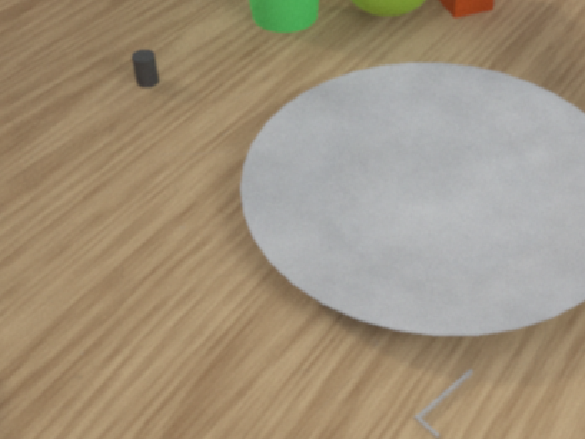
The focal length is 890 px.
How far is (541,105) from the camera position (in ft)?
1.948

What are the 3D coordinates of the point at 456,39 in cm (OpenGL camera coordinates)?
(12.7, 14.0, -67.8)

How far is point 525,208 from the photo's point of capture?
539mm

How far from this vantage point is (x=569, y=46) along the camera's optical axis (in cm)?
66.7

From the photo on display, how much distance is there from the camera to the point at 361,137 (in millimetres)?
592

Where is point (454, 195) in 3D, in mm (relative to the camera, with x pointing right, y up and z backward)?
(101, 15, -550)

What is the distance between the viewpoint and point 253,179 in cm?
55.0

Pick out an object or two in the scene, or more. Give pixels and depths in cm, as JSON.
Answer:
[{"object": "cap", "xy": [145, 69], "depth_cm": 63.4}]

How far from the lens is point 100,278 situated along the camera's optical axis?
20.52 inches

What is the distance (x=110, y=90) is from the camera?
645 mm

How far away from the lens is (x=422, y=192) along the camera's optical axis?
55.3cm
